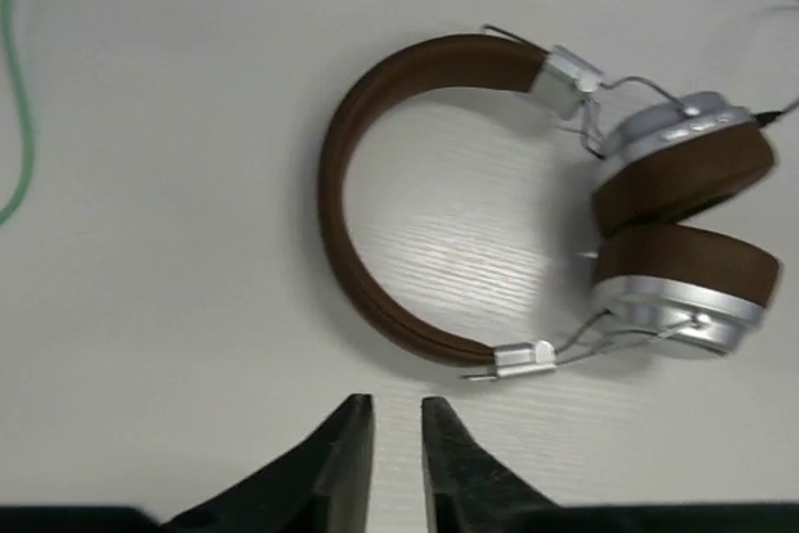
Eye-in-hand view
Compared with the brown leather headband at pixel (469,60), the headphones sit to the right in the photo.
The way the headphones must go, vertically in the frame, to land at the brown leather headband is up.
For the silver bracket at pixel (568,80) versus the headphones in the camera frame, the vertical direction is up.
Horizontal centring requires the silver bracket to move toward the left.
